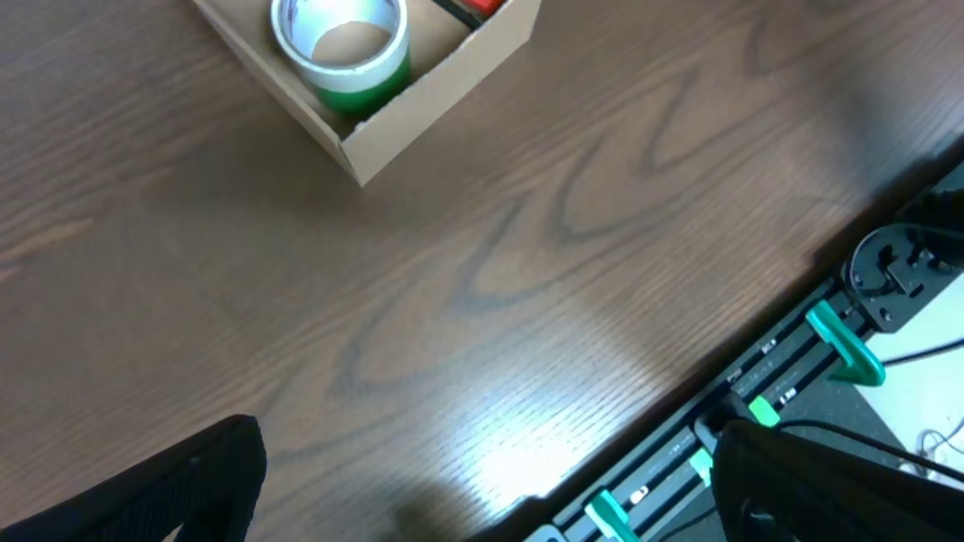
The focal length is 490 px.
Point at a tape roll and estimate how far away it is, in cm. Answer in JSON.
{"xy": [356, 88], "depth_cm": 33.7}
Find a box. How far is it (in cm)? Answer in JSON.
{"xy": [457, 54], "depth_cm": 31.5}
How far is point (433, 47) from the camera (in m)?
0.408
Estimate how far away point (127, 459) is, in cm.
35.4
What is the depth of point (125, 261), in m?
0.369
